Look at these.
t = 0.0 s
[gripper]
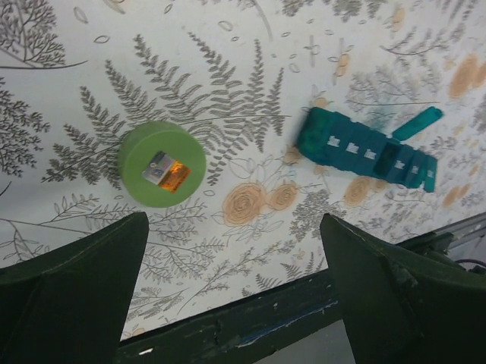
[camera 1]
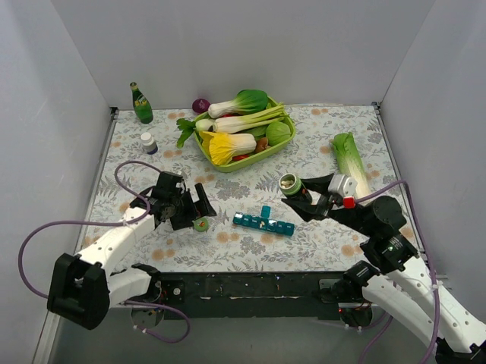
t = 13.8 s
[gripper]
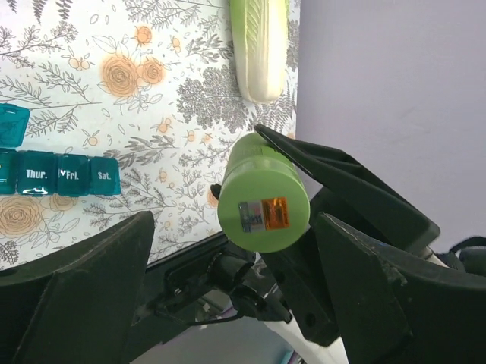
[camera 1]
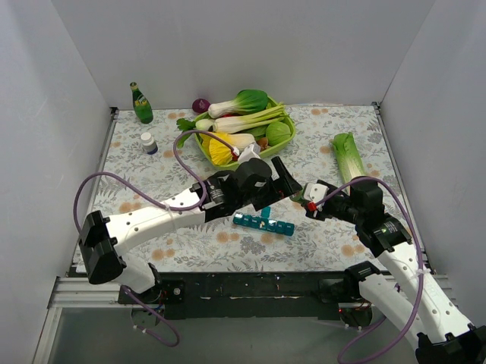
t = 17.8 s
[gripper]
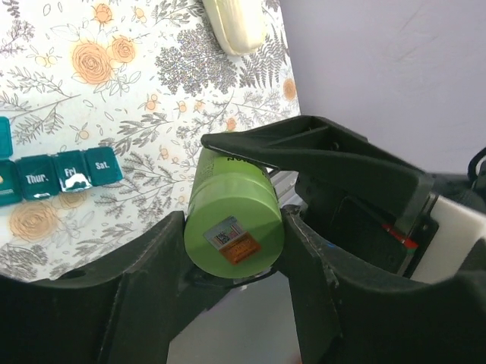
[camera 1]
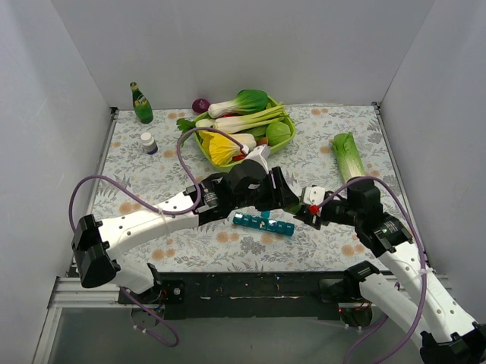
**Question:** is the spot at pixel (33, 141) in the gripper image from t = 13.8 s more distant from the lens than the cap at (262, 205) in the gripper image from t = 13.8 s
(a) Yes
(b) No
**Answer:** a

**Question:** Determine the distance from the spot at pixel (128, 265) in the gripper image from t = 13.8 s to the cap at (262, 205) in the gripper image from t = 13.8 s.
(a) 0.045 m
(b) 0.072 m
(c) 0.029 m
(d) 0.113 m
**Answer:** b

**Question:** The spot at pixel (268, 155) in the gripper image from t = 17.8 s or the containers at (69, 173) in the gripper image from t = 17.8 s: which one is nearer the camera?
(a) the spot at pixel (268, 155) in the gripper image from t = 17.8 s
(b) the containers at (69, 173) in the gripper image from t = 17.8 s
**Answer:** a

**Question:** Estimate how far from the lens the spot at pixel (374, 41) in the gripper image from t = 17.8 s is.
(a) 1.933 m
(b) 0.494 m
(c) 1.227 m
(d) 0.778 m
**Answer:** b

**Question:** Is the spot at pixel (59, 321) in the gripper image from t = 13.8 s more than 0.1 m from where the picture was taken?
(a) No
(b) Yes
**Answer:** a

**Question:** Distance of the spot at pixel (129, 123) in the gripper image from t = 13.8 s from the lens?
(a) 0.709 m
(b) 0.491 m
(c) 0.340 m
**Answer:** c

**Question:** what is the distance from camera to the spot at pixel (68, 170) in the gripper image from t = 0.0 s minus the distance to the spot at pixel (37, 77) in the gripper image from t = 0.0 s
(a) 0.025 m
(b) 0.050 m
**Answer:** a

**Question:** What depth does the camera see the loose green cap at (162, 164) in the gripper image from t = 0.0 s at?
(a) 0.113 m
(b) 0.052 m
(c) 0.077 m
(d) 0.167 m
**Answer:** d

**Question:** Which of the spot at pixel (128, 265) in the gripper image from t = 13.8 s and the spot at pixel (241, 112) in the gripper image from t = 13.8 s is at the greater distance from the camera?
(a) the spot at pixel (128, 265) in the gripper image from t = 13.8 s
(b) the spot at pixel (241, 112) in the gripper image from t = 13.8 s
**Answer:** b

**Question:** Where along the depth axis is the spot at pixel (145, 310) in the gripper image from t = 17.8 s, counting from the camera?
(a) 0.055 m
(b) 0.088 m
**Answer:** b

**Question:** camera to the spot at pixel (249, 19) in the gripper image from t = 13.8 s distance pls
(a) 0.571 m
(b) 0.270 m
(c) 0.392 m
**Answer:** c

